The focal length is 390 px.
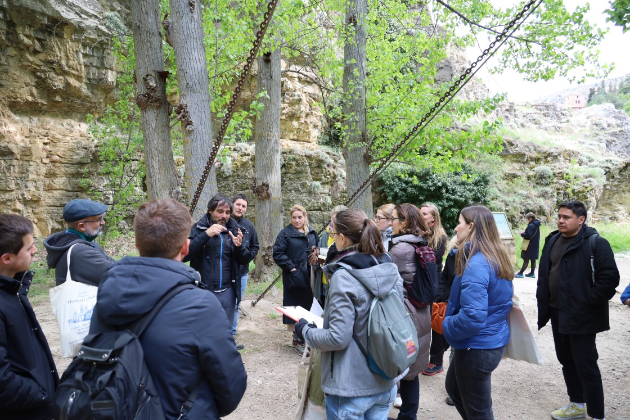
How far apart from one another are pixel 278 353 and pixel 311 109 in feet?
39.8

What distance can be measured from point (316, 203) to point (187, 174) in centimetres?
933

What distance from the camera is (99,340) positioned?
58.4 inches

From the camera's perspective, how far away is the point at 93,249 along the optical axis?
8.87 feet

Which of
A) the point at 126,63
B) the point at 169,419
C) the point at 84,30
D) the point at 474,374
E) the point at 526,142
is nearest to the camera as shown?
the point at 169,419

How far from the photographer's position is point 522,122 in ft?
85.8

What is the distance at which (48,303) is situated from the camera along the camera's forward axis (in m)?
7.88

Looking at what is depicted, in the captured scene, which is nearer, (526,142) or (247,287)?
(247,287)

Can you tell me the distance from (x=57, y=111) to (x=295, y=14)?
28.3ft

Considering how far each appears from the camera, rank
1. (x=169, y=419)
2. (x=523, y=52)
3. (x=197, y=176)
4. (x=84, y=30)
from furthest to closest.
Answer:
(x=84, y=30), (x=523, y=52), (x=197, y=176), (x=169, y=419)

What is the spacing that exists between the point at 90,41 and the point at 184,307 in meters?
13.7

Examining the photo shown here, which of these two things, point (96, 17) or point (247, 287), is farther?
point (96, 17)

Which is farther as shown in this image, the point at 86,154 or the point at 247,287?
the point at 86,154

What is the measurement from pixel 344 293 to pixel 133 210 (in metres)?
13.1

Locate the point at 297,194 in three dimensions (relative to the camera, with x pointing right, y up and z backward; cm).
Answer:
(-67, 61, -1505)

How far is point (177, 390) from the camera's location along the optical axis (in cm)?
153

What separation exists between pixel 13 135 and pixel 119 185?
3.77 m

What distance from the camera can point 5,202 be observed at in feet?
37.0

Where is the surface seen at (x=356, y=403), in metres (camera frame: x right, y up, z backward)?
(0.24, -1.12, -2.25)

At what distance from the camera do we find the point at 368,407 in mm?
2275

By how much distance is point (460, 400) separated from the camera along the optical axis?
3023 millimetres

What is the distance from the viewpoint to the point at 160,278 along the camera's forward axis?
5.10 feet

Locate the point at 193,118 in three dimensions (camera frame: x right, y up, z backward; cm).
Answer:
(-185, 140, -593)
